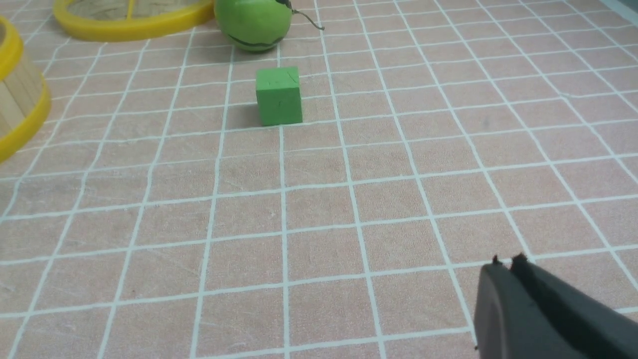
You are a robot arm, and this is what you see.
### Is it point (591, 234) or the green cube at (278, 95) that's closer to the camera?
It looks like point (591, 234) is nearer.

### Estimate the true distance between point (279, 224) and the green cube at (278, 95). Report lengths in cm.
Estimated: 11.7 cm.

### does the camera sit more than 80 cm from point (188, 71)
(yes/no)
no

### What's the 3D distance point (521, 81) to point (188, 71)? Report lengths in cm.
About 31.3 cm, straight-line.

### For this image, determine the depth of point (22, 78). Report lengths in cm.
Depth: 37.1 cm.

